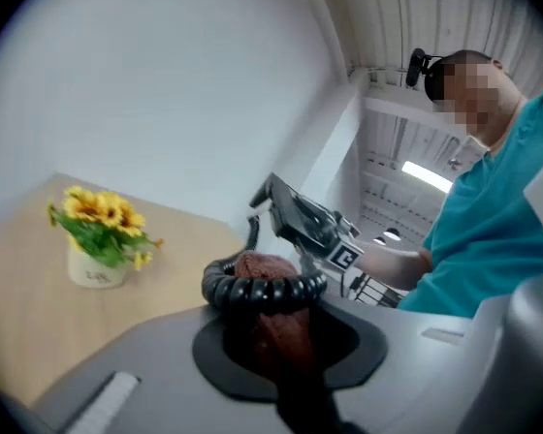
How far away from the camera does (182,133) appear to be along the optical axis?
61.3 cm

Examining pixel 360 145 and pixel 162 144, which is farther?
pixel 360 145

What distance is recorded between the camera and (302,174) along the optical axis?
1.139 m

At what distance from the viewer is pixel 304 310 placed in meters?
0.075

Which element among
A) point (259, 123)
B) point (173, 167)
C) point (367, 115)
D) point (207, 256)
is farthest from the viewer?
point (367, 115)

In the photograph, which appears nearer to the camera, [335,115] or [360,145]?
[335,115]

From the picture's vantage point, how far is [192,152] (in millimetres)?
696

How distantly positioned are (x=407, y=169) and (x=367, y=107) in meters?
0.933

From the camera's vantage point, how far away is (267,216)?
1.244 meters

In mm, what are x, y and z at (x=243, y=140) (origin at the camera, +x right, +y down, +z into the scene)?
(-180, -488, 873)

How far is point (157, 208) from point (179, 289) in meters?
0.492

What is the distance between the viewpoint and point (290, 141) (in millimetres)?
1141

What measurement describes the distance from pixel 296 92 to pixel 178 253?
127.6cm

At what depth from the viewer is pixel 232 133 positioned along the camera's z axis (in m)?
0.794

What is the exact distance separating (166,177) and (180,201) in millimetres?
160

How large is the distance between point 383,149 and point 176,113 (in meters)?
2.962

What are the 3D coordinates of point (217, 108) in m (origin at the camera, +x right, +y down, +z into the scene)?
(-0.293, -0.581, 0.664)

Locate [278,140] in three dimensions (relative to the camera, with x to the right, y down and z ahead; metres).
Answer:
(0.052, -0.590, 1.058)

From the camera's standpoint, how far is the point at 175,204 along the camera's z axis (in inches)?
29.58

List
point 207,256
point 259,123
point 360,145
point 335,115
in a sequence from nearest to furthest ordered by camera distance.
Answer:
point 207,256 → point 259,123 → point 335,115 → point 360,145

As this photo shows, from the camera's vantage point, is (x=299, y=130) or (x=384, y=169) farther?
(x=384, y=169)

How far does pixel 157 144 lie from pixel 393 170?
359.3 centimetres

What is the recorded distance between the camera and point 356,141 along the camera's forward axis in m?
1.863
